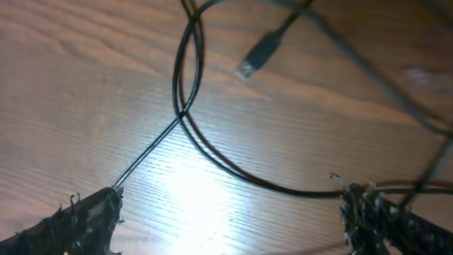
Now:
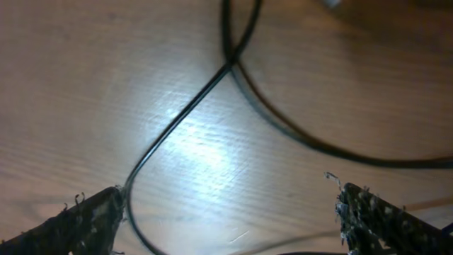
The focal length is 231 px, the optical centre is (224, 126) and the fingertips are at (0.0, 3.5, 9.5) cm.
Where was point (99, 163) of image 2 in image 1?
[83, 187]
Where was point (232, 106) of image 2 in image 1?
[184, 146]
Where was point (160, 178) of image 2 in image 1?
[130, 201]
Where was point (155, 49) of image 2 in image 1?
[130, 103]
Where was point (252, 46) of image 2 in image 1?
[196, 104]
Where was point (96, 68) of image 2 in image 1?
[89, 114]
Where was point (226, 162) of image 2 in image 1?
[180, 189]
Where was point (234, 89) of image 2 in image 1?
[185, 133]
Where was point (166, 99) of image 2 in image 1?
[136, 139]
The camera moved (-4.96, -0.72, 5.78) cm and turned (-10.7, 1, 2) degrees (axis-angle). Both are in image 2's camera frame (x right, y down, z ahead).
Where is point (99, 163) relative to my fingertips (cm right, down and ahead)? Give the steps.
Match in image 1: (83, 187)
Lens distortion: small, but the shift is too small to rely on once the turn is undone
Depth by eye ≈ 20.3 cm
Right of the camera = (x − centre x) × depth / focal length = (99 − 224) × 20.3 / 231 = -11.0 cm
Down from the camera = (y − centre y) × depth / focal length = (163 − 126) × 20.3 / 231 = 3.3 cm
Offset = (right, down, depth) − fingertips = (-11.0, 3.3, 20.3) − (0.0, 3.5, 9.5) = (-11.0, -0.2, 10.8) cm
Between the fingers? no
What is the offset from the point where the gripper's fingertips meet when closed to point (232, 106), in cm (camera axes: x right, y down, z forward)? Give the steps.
Match in image 1: (184, 146)
Lens distortion: small
Without the rotation = (184, 146) rotated by (10.7, -1, -2) degrees = (180, 104)
Shift in x = 180 − 232 = -52 px
Pixels from centre = 180 − 224 = -44 px
Depth = (focal length × move right − pixels from centre × move ahead) / shift = (231 × (-4.96) − (-44) × 5.78) / (-52) = (-1145.76 − (-254.32)) / (-52) = -891.44 / (-52) = 17.1 cm
Right of the camera = (x − centre x) × depth / focal length = (232 − 224) × 17.1 / 231 = 0.6 cm
Down from the camera = (y − centre y) × depth / focal length = (106 − 126) × 17.1 / 231 = -1.5 cm
Offset = (right, down, depth) − fingertips = (0.6, -1.5, 17.1) − (0.0, 3.5, 9.5) = (0.6, -5.0, 7.6) cm
Between the fingers? no
